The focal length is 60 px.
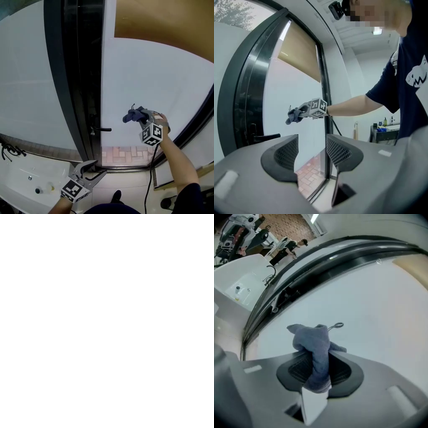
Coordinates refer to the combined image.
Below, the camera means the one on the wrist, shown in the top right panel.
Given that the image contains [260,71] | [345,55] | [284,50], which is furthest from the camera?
[345,55]

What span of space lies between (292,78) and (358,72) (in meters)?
1.311

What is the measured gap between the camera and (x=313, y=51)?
2.315 feet

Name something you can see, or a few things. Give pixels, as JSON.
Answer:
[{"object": "handle", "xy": [266, 136]}]

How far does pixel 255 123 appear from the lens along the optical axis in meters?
0.182

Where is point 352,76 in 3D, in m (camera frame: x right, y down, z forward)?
(0.655, -0.615, 1.168)

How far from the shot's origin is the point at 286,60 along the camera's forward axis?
0.356m

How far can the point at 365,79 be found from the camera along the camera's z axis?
3.613ft

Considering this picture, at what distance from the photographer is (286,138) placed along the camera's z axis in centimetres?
8.3

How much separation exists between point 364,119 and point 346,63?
118.7 centimetres

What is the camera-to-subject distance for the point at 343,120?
81.5cm

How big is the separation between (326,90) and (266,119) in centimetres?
77.7

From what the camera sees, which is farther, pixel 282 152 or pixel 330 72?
pixel 330 72

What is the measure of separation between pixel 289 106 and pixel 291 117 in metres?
0.080

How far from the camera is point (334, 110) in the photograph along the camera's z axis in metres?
0.361

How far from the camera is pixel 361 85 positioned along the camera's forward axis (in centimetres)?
111.5

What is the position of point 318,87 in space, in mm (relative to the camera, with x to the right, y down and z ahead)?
(-30, -235, 760)

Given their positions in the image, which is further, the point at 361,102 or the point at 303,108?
the point at 303,108
